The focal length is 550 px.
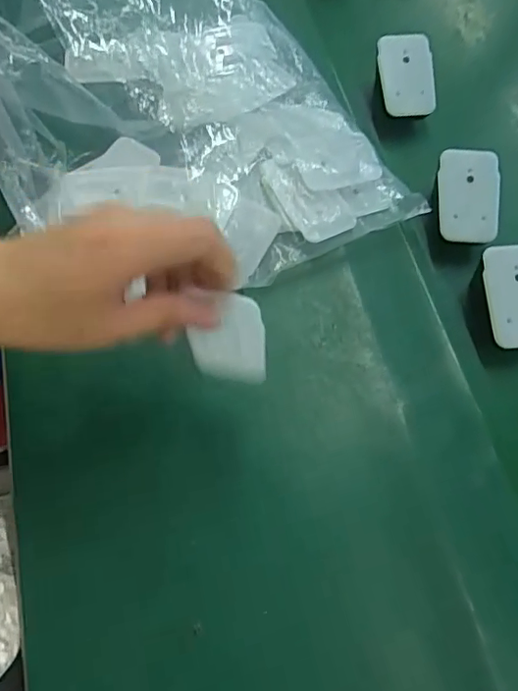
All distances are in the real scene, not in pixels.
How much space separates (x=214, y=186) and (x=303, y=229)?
0.243 ft

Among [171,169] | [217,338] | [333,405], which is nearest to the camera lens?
[217,338]

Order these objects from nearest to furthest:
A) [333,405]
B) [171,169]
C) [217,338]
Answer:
[217,338], [333,405], [171,169]

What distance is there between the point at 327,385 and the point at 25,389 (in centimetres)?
19.7

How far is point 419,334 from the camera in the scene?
38.5 centimetres

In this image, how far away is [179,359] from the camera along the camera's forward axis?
0.354 metres

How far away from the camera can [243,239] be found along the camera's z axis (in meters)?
0.381

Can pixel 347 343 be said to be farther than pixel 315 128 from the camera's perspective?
No

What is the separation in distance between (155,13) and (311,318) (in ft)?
0.857

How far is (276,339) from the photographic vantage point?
14.68 inches

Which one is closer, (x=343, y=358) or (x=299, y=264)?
(x=343, y=358)

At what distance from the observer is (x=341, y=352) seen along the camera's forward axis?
36.9 centimetres

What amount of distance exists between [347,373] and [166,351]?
0.120 m

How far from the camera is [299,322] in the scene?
0.376m

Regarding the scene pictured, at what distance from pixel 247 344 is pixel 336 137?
0.209 metres

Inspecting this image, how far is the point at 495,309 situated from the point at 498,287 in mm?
15

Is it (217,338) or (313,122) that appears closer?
(217,338)

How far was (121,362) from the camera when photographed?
1.167 ft

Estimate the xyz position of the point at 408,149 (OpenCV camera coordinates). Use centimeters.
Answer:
(12.4, -16.2, 45.1)

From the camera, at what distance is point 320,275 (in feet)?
1.311

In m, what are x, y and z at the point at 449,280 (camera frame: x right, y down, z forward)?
(0.139, -0.047, 0.397)

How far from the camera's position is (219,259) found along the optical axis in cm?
24.0

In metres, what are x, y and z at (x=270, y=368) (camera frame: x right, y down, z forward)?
(0.008, 0.016, 0.368)
